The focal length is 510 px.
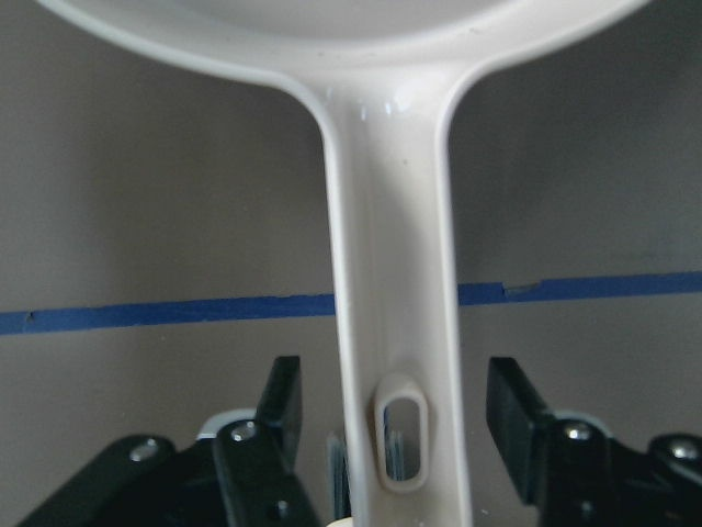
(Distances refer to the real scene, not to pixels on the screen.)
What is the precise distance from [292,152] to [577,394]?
161mm

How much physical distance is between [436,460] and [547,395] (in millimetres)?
90

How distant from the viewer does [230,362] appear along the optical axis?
20.6cm

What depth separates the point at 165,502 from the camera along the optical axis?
0.091m

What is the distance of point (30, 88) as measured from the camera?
0.576 ft

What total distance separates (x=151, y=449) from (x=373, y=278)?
0.077 metres

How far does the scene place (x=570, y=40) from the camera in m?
0.184

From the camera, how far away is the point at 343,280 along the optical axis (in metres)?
0.143

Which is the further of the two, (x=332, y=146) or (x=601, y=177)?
(x=601, y=177)

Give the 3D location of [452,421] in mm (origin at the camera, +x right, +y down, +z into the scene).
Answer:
(29, 48, 155)

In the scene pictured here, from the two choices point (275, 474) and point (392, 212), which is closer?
point (275, 474)

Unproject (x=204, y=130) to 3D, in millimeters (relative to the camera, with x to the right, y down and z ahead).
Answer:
(-55, -48, 184)

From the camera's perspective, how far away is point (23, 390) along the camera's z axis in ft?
0.660

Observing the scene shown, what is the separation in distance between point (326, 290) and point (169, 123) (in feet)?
0.278

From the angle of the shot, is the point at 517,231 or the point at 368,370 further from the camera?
the point at 517,231

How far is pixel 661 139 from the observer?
20.0 centimetres

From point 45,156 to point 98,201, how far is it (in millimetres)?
23

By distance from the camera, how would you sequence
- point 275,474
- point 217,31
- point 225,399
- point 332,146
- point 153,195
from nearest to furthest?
point 275,474, point 332,146, point 217,31, point 153,195, point 225,399

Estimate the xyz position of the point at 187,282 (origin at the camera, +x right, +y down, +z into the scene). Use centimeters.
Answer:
(-6.6, 0.8, 19.8)

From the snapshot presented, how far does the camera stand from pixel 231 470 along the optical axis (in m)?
0.092

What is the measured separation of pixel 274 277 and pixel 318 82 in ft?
0.262

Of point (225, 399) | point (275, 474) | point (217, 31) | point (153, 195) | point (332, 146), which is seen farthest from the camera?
point (225, 399)

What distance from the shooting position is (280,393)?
0.396ft
